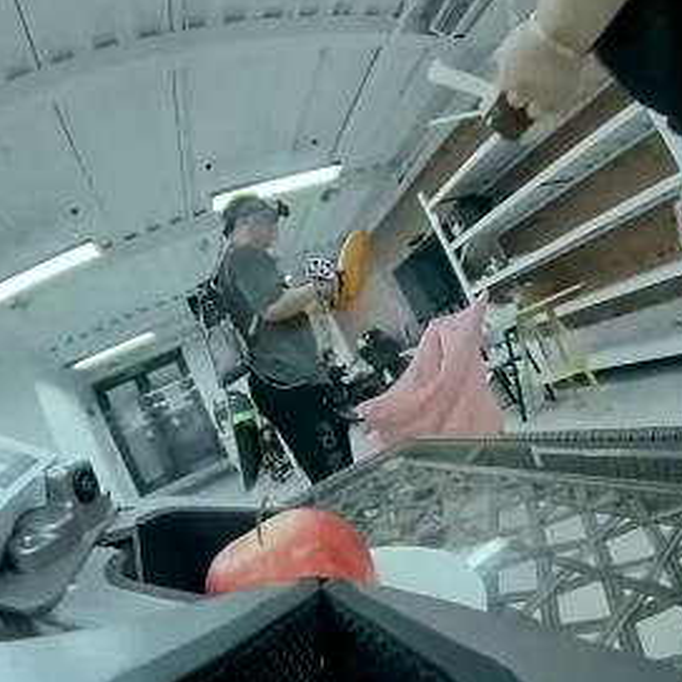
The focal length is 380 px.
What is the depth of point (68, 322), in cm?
433.3
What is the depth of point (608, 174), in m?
2.147
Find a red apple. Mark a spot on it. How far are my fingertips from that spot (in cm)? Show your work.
Where the fingertips would meet: at (298, 572), depth ~ 10.7 cm
Red apple: at (297, 545), depth ~ 15.0 cm
Ahead = object depth - fingertip depth = 15.0 - 10.7 = 4.3 cm
Right of the fingertips ~ -0.3 cm
Down from the fingertips ~ 0.9 cm
Distance = sqrt(ahead**2 + right**2 + down**2) = sqrt(4.3**2 + (-0.3)**2 + 0.9**2) = 4.4 cm
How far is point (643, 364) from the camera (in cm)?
227.4
